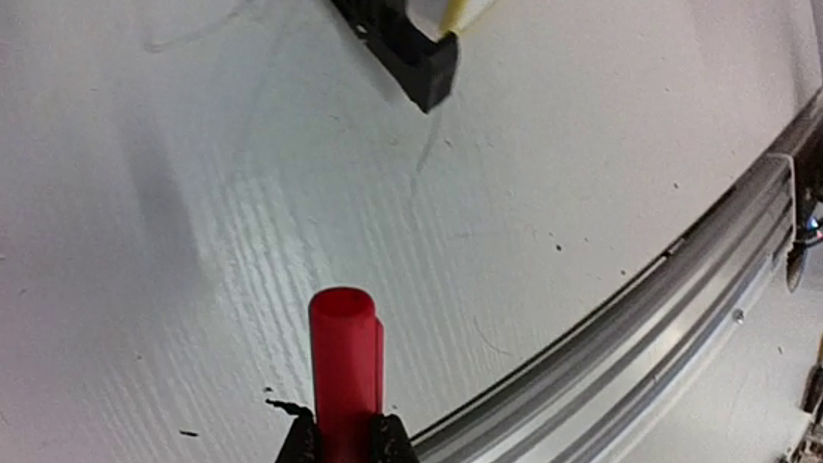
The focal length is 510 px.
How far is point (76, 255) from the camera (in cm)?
13.9
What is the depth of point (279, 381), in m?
0.170
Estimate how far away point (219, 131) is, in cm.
15.7
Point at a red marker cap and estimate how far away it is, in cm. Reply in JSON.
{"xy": [346, 326], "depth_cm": 8.1}
